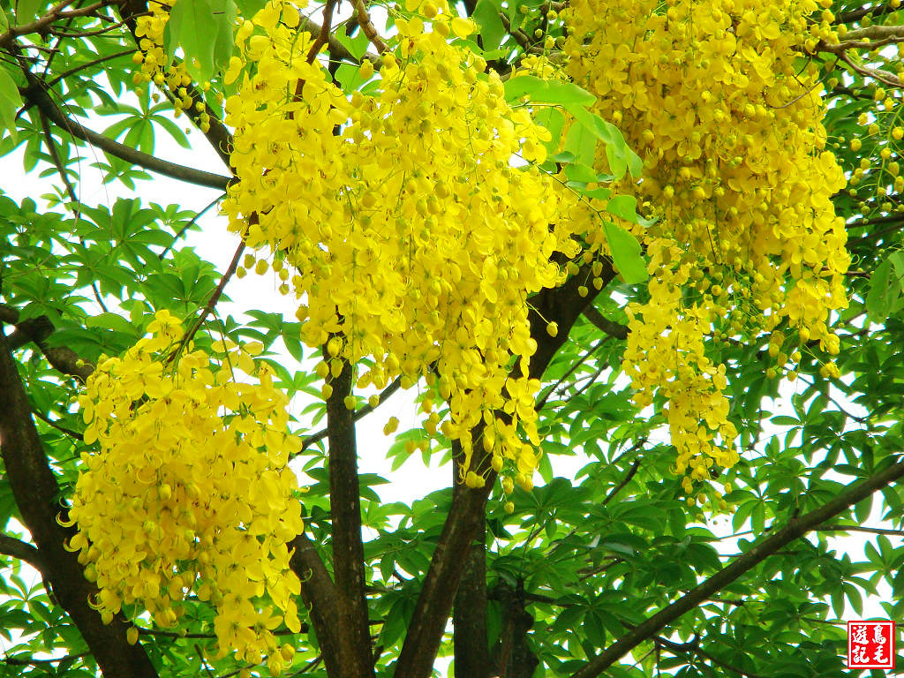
Estimate the real-world distance between the brown branch at <115, 146> and the twig at <211, 301>.
2 feet
For a 0.1 feet opening, is the brown branch at <115, 146> narrow enough? Yes or no?
yes
Find which of the brown branch at <115, 146> and the twig at <211, 301> lies farther from the camera.
the brown branch
